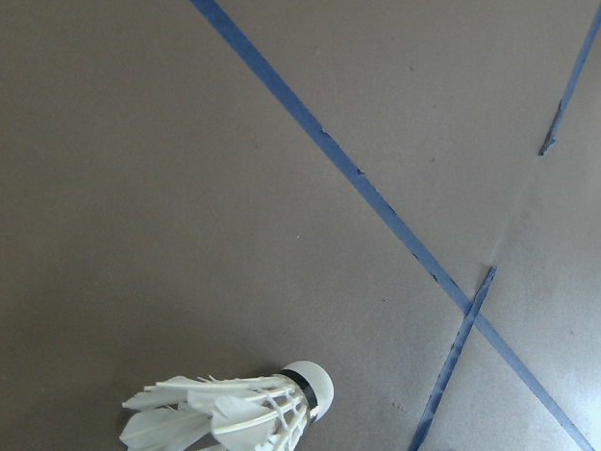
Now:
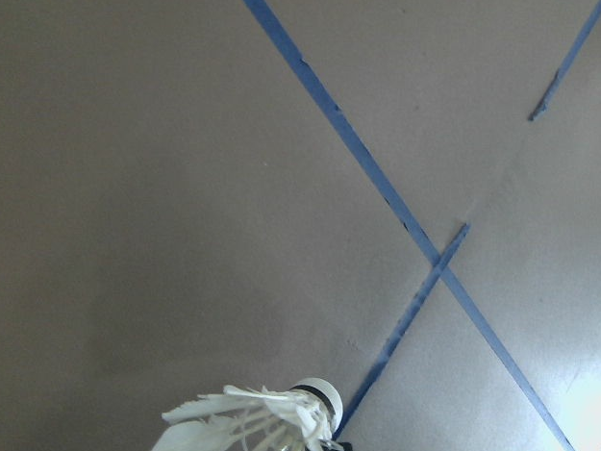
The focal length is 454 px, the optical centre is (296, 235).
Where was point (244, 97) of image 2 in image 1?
[272, 174]
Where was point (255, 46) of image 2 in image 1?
[278, 123]
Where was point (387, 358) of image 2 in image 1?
[431, 415]
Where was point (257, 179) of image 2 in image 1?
[291, 253]
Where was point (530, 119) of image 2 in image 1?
[540, 154]
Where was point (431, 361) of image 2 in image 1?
[474, 411]
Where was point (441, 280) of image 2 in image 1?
[475, 327]
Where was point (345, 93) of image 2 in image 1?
[366, 156]
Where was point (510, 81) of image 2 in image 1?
[517, 121]
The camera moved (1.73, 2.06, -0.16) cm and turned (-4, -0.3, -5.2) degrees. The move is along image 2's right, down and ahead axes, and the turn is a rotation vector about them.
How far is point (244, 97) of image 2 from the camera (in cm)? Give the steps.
In image 1: (272, 174)
Lens distortion: small
Without the rotation = (272, 174) rotated by (4, 0.3, 5.2) degrees = (281, 140)
Shift in y = 140 - 97 = 43 px
Pixels from centre = 140 - 235 = -95 px
Depth = (focal length · move down - pixels from centre · move ahead) / shift = (454 · 2.06 - (-95) · (-0.16)) / 43 = (935.24 - 15.2) / 43 = 920.04 / 43 = 21.4 cm
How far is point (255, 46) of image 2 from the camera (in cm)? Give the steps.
In image 1: (278, 123)
Lens distortion: small
Without the rotation = (278, 123) rotated by (4, 0.3, 5.2) degrees = (292, 88)
Shift in y = 88 - 46 = 42 px
Pixels from centre = 88 - 235 = -147 px
Depth = (focal length · move down - pixels from centre · move ahead) / shift = (454 · 2.06 - (-147) · (-0.16)) / 42 = (935.24 - 23.52) / 42 = 911.72 / 42 = 21.7 cm
